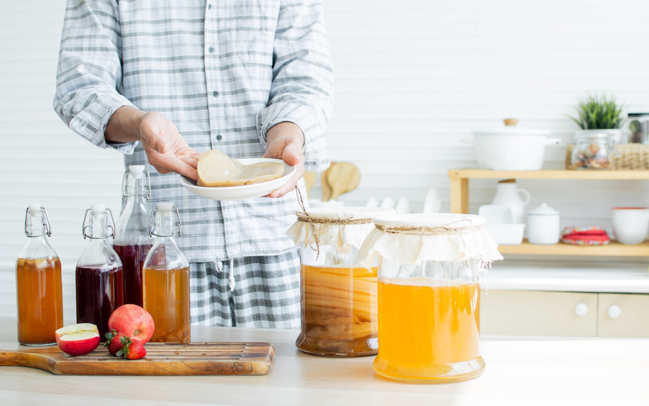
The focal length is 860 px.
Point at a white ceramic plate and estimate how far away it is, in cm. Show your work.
Location: (245, 188)
Edges: (189, 190), (294, 172)
Apparent size = √((294 - 189)² + (190 - 172)²) = 107 px
True size ≈ 19.5 cm
Distance from the camera = focal length × true size / apparent size = 860 × 19.5 / 107 = 156.7 cm
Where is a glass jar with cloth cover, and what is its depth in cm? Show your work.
Location: (428, 294)
Edges: (428, 215), (430, 381)
Apparent size = √((430 - 428)² + (381 - 215)²) = 166 px
True size ≈ 26.2 cm
Distance from the camera = focal length × true size / apparent size = 860 × 26.2 / 166 = 135.7 cm
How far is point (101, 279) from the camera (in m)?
1.532
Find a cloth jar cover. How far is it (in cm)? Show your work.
Location: (428, 239)
Edges: (363, 243), (492, 238)
Apparent size = √((492 - 363)² + (243 - 238)²) = 129 px
True size ≈ 19.8 cm
Distance from the camera = focal length × true size / apparent size = 860 × 19.8 / 129 = 132.0 cm
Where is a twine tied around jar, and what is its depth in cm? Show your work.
Location: (431, 230)
Edges: (379, 230), (481, 227)
Apparent size = √((481 - 379)² + (230 - 227)²) = 102 px
True size ≈ 15.4 cm
Distance from the camera = focal length × true size / apparent size = 860 × 15.4 / 102 = 129.8 cm
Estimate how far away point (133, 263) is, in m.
1.605
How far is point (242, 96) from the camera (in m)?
2.050
